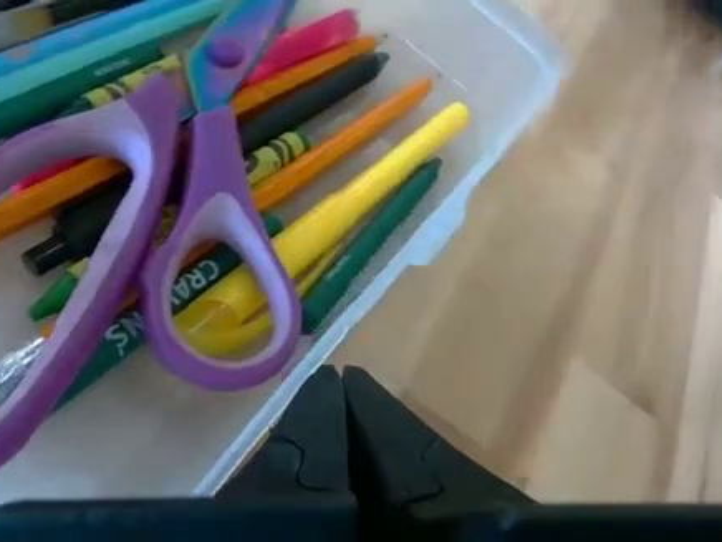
the purple scissors located at 126,131 side relative to gripper (left/right)	left
the pink pen located at 303,42 forward offset from fingertips along the gripper's pointing direction (centimetres)	9.8
Wrist camera up/down from the gripper axis toward the pink pen located at 303,42	up
tool tip to the purple scissors located at 126,131 along axis (centimetres)	3.2
TCP lateral offset to the pink pen located at 303,42 (centimetres; use signs: + is right)	-0.9
